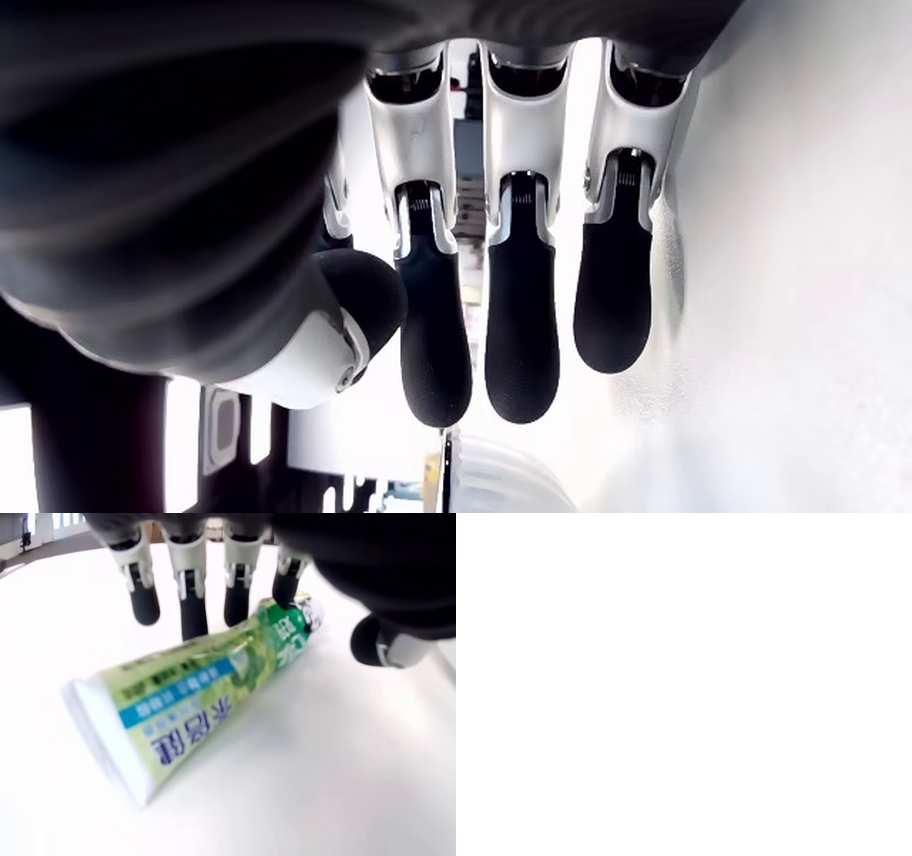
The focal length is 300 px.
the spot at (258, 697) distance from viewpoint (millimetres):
177
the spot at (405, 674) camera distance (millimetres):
203
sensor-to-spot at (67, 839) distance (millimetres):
99
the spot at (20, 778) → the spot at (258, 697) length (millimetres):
147
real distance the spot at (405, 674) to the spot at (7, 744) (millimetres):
288
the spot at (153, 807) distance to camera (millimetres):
118
